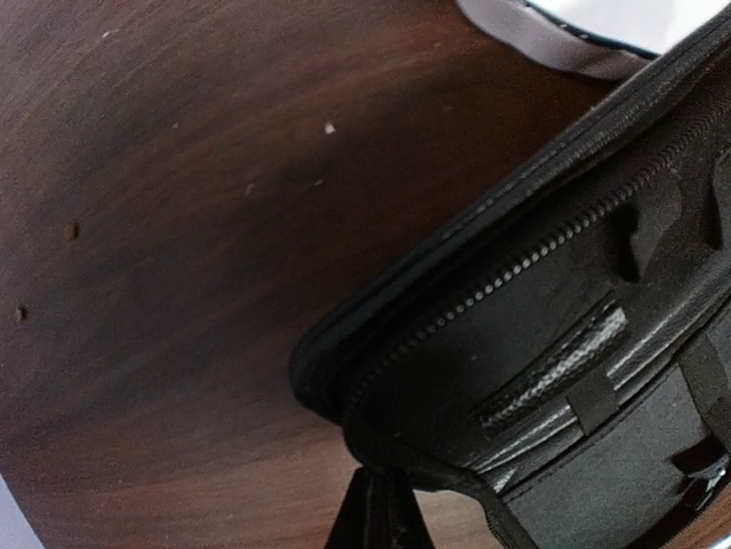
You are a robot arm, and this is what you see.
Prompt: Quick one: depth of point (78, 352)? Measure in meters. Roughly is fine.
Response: Point (78, 352) sits about 0.16 meters away.

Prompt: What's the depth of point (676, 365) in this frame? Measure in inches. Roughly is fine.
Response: It's roughly 5 inches from the lens.

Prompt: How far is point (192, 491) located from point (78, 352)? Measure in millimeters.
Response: ~95 millimeters

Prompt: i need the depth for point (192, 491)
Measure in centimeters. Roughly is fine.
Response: 16 centimeters or so.

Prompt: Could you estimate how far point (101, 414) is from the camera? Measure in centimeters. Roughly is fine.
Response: Point (101, 414) sits about 16 centimeters away.

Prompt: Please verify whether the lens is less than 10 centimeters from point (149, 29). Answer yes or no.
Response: No.

